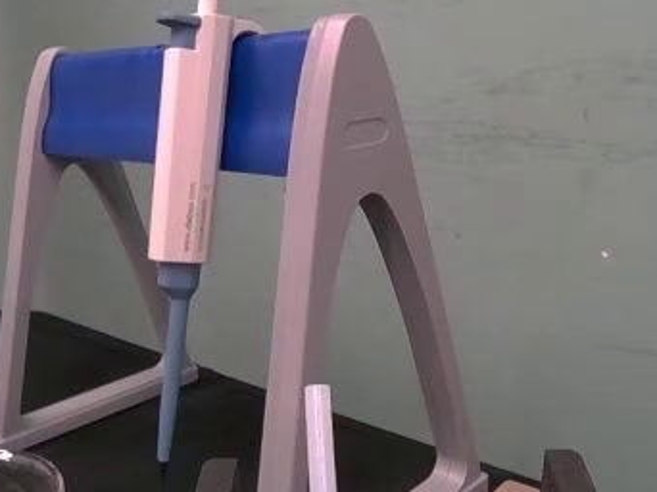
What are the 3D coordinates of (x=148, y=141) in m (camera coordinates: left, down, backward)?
(0.102, -0.060, -0.432)

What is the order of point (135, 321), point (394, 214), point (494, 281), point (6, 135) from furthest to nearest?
1. point (6, 135)
2. point (135, 321)
3. point (494, 281)
4. point (394, 214)

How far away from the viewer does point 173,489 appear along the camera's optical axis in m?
0.476

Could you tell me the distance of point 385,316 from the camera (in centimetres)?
85.4

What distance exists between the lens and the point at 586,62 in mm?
645

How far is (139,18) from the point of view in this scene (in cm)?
103.7

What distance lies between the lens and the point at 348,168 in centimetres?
33.4

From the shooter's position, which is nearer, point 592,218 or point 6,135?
point 592,218

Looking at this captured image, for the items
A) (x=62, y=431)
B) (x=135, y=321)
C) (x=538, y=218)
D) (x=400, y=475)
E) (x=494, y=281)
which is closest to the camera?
(x=400, y=475)

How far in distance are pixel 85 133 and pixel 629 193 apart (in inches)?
17.68

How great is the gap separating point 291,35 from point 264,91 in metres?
0.029

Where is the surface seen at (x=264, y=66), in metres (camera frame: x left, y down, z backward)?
(0.031, -0.086, -0.360)

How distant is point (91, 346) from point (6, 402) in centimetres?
20.3

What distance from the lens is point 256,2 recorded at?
88.3 centimetres

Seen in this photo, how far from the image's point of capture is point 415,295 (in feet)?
1.277

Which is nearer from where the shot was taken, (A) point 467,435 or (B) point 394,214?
(B) point 394,214

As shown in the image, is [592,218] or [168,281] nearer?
[168,281]

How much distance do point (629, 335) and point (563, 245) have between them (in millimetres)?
100

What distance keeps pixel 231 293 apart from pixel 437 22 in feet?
1.542

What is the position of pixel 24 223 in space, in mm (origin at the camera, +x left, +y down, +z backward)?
(205, -15, -515)

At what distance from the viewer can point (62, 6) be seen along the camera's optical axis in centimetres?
115.3

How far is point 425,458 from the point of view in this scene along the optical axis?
489 mm

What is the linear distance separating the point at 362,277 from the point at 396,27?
0.278m
